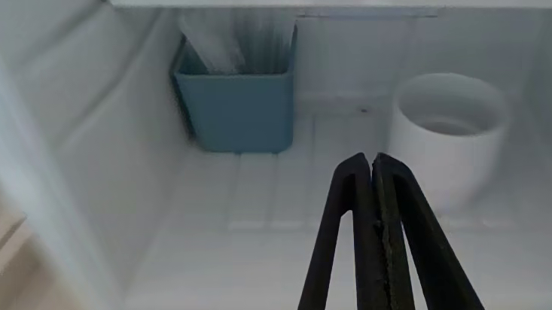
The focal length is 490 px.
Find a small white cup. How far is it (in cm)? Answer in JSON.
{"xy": [451, 110], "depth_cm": 32.9}
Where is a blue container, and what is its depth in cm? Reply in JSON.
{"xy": [236, 106], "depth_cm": 35.5}
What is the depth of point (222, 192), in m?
0.368
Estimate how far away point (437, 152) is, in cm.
29.4
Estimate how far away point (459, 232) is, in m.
0.341
